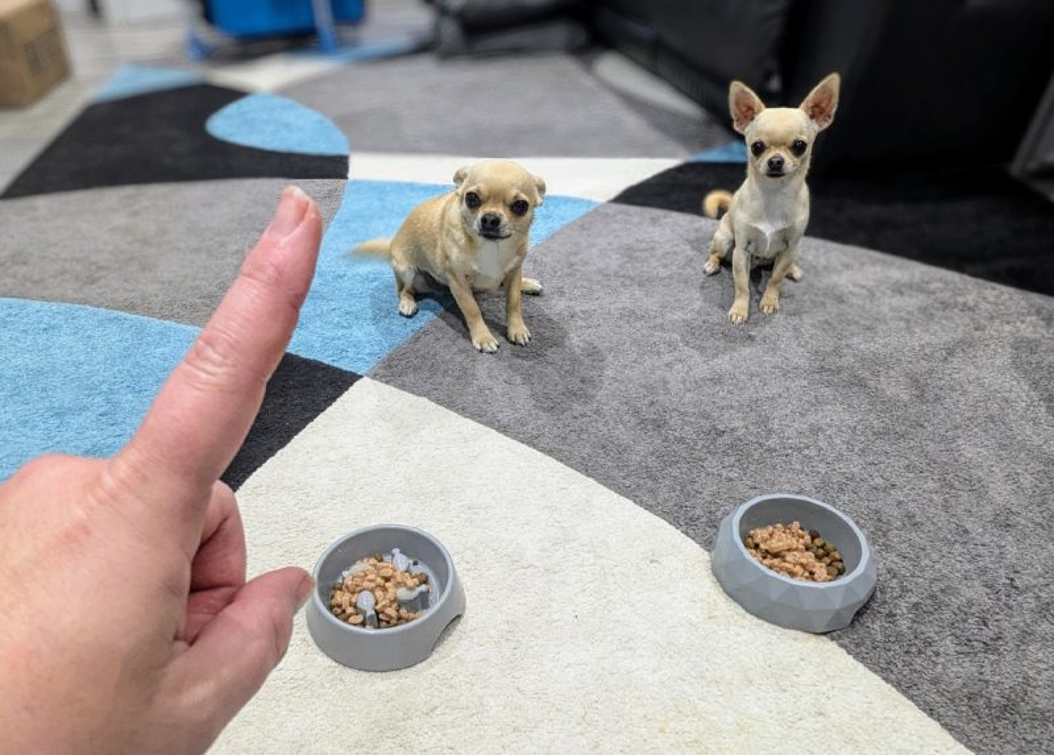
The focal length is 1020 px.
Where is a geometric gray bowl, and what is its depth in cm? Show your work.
Pixel: (787, 589)
Opposite edges: (717, 536), (870, 594)
Apparent size = sqrt((870 - 717)^2 + (594 - 536)^2) = 164 px
Real size: about 14.5 cm
Depth = focal length * real size / apparent size = 1020 * 14.5 / 164 = 90.2 cm
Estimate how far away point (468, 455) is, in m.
1.063
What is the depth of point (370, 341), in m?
1.222
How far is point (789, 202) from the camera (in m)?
1.238
